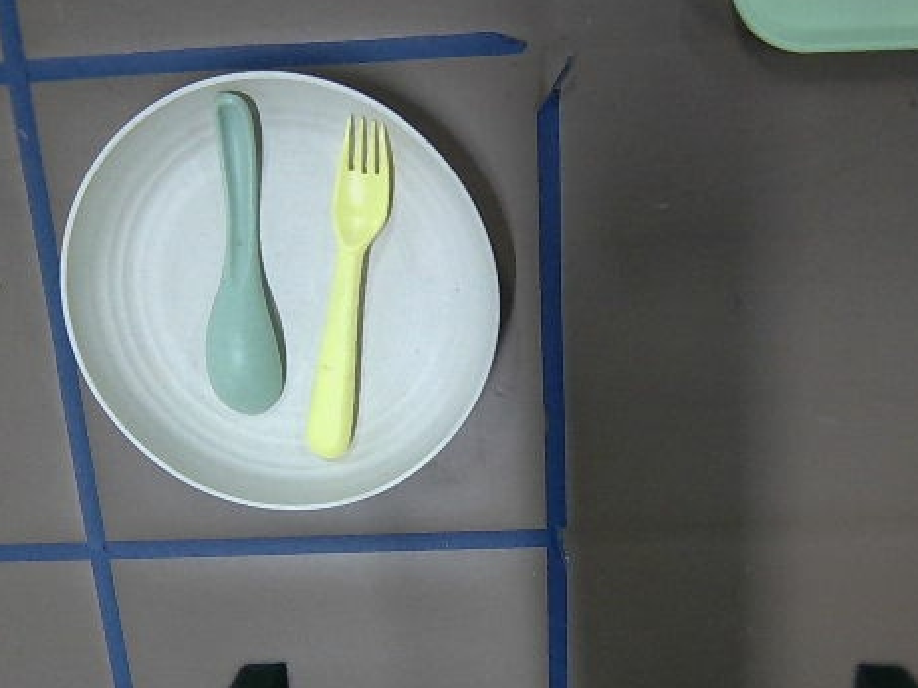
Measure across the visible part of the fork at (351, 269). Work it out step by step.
True span ≈ 16.0 cm
Edges: (325, 457), (373, 121)
Span in the image = √((373 − 325)² + (457 − 121)²) = 339 px
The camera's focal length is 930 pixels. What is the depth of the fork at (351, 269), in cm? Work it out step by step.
Depth = focal length × true span / span in the image = 930 × 16.0 / 339 = 43.9 cm
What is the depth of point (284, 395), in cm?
45.9
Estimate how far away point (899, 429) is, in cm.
45.2
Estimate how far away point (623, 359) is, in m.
0.45
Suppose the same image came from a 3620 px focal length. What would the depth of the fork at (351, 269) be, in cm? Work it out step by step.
Depth = focal length × true span / span in the image = 3620 × 16.0 / 339 = 170.9 cm
